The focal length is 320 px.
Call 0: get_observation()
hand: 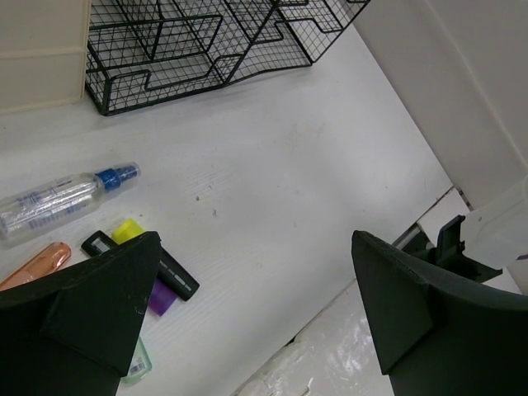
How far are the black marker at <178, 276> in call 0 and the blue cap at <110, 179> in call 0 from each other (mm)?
121
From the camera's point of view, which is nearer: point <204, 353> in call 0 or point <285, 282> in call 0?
point <204, 353> in call 0
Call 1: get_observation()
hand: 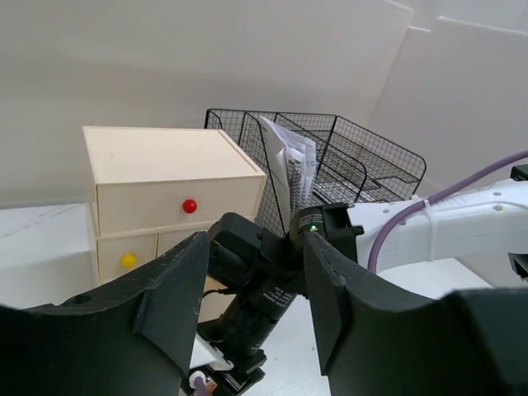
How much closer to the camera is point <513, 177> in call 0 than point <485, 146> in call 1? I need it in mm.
152
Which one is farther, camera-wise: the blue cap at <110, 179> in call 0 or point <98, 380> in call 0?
blue cap at <110, 179> in call 0
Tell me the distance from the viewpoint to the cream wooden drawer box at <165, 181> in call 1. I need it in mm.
401
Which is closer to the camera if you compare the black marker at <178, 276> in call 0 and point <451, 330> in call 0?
point <451, 330> in call 0
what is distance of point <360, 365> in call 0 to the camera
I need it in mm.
427
